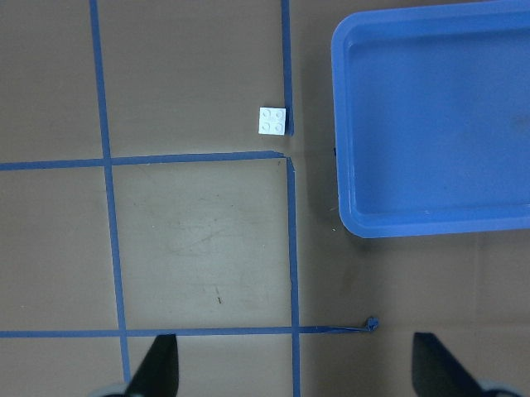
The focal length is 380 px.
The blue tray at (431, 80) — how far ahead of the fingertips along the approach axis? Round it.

approx. 34 cm

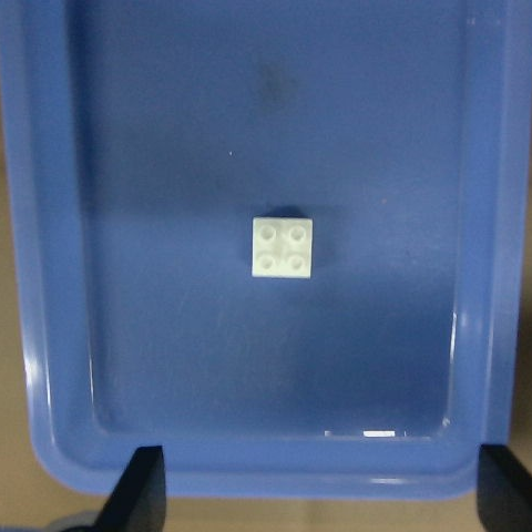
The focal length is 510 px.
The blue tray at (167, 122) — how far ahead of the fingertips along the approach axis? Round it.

approx. 14 cm

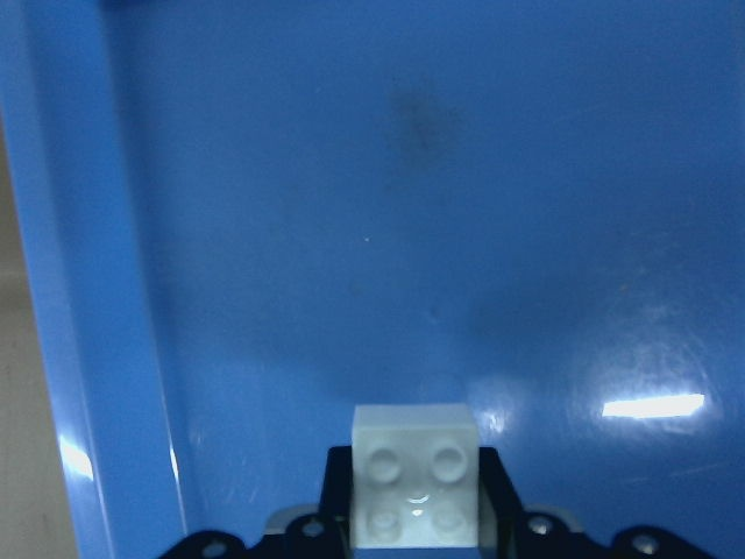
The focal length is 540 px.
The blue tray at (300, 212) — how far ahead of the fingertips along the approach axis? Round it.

approx. 2 cm

